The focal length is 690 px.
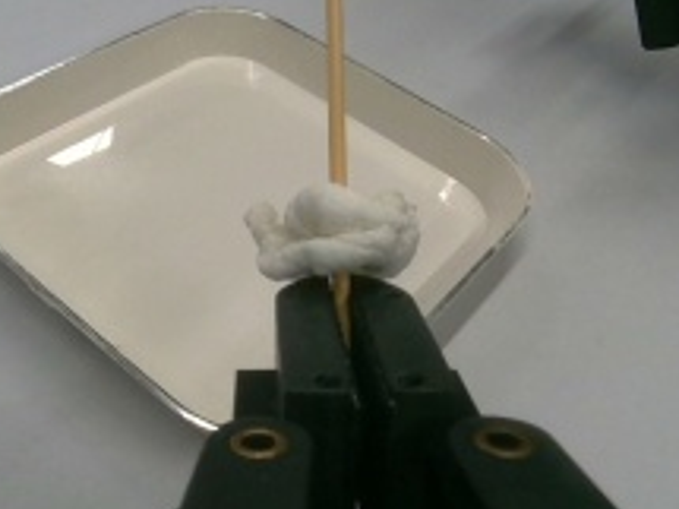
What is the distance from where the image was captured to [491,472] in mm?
64

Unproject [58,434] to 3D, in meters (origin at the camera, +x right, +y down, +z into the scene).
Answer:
(-0.069, 0.044, 0.159)

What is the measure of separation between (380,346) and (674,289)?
0.625 ft

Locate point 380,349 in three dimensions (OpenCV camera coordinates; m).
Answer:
(0.005, 0.012, 0.083)

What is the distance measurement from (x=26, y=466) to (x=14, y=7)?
0.685 feet

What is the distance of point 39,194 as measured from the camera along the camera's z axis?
208mm

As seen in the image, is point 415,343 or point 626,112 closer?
point 415,343

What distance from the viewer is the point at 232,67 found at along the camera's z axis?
27.6 centimetres

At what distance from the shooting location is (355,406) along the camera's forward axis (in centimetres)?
7.7

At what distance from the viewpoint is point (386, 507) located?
0.242ft

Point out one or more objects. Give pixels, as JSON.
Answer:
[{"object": "thin wooden skewer", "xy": [333, 71]}]

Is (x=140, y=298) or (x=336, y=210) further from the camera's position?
(x=140, y=298)

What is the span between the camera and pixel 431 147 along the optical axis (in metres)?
0.26

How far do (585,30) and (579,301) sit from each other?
190 mm

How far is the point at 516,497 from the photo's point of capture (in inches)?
2.39

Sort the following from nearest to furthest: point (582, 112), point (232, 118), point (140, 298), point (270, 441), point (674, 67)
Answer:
point (270, 441) < point (140, 298) < point (232, 118) < point (582, 112) < point (674, 67)

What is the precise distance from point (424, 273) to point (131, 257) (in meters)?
0.09

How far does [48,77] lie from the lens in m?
0.22
